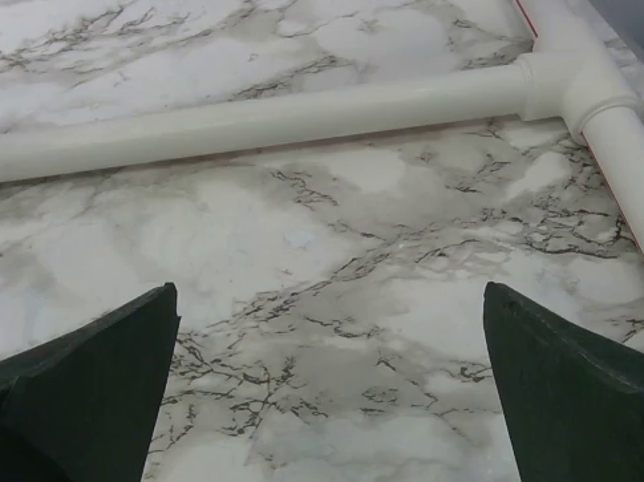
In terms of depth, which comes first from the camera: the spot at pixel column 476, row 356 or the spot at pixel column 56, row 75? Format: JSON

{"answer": "spot at pixel column 476, row 356"}

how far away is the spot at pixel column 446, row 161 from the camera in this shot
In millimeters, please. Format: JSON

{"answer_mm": 267}

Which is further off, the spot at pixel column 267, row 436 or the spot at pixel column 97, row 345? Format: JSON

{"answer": "spot at pixel column 267, row 436"}

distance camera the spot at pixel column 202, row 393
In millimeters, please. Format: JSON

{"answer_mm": 216}

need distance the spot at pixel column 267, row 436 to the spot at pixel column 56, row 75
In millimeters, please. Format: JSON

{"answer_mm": 286}

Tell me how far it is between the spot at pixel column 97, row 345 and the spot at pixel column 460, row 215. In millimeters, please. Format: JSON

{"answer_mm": 182}

